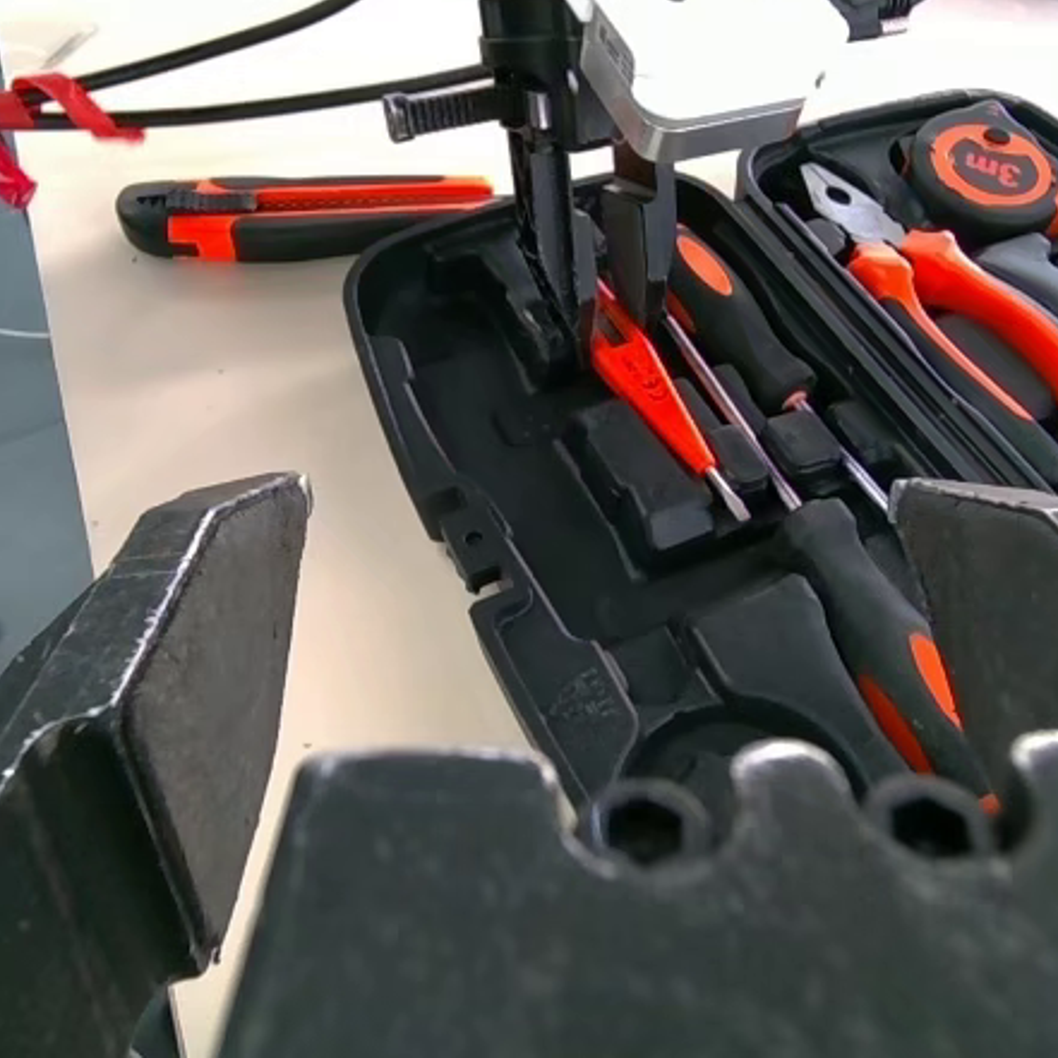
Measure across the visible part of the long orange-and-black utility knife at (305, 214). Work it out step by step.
Real size ≈ 3.1 cm
Edges: (305, 179), (306, 261)
Apparent size = √((306 − 305)² + (261 − 179)²) = 82 px
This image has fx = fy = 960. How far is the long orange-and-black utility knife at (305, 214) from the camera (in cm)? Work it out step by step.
Distance = focal length × real size / apparent size = 960 × 3.1 / 82 = 36.3 cm
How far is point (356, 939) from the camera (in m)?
0.047
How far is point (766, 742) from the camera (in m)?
0.222
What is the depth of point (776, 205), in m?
0.324
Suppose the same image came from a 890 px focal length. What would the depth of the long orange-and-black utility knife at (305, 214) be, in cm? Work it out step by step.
Distance = focal length × real size / apparent size = 890 × 3.1 / 82 = 33.6 cm
